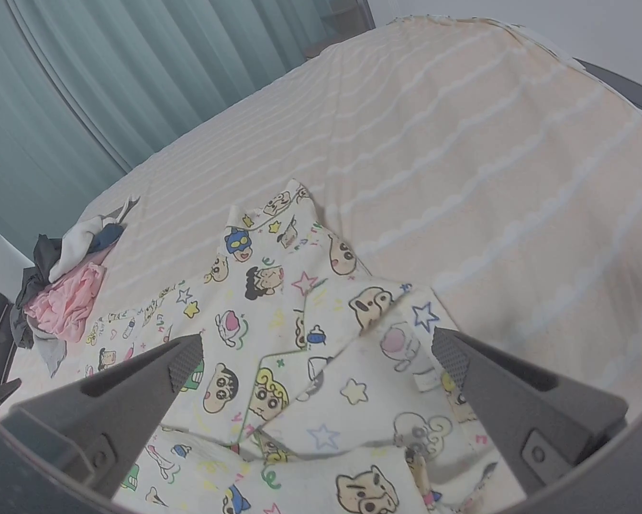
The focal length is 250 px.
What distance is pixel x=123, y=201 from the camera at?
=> 80.1 centimetres.
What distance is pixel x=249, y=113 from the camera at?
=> 80.8 centimetres.
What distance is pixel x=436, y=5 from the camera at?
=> 51.7 centimetres.
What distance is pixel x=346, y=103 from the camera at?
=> 47.4 centimetres.
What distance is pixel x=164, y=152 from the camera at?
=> 99.4 centimetres.
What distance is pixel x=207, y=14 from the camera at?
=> 84.0 centimetres.
